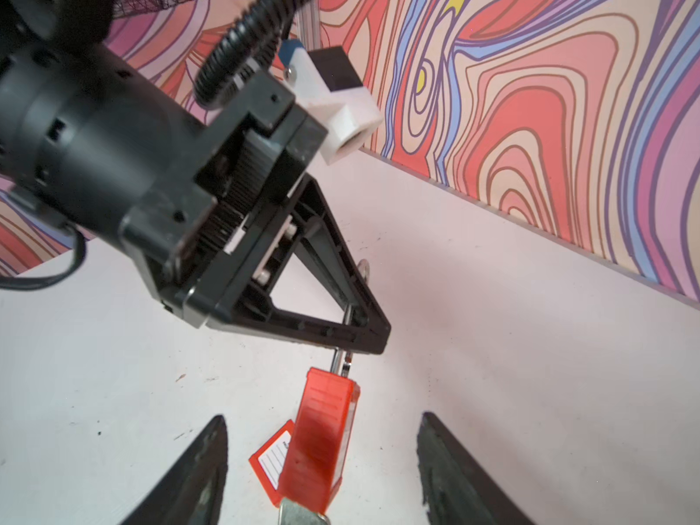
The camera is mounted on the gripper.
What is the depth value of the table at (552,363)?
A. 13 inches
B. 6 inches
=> A. 13 inches
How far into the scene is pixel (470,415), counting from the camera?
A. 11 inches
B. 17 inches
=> A. 11 inches
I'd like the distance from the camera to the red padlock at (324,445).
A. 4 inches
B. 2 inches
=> A. 4 inches
